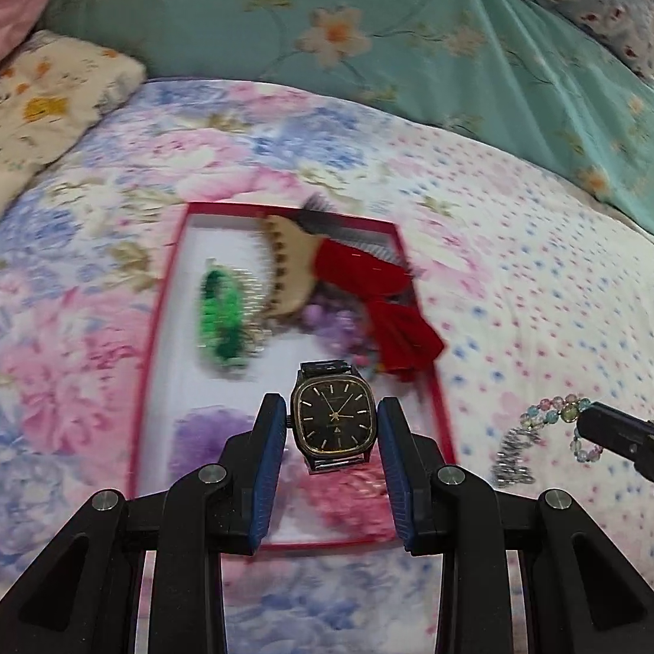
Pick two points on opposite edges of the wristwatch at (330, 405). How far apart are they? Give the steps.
Physical size: about 3.8 cm
Endpoints: (324, 361), (340, 468)
Size in pixels = sqrt((340 - 324)^2 + (468 - 361)^2) = 108 px
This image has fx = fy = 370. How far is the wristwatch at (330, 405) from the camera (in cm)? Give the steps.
Distance = focal length * physical size / size in pixels = 370 * 3.8 / 108 = 13.0 cm
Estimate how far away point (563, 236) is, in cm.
49.5
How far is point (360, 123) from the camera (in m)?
0.487
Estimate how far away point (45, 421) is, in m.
0.193
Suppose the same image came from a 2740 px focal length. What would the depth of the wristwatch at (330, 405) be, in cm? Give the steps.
Distance = focal length * physical size / size in pixels = 2740 * 3.8 / 108 = 96.4 cm
